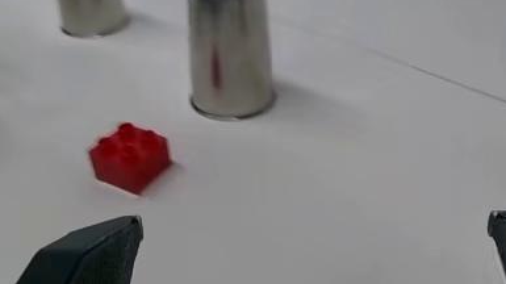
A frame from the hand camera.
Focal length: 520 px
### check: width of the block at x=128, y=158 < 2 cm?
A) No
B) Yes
A

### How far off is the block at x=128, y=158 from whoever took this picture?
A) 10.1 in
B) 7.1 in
A

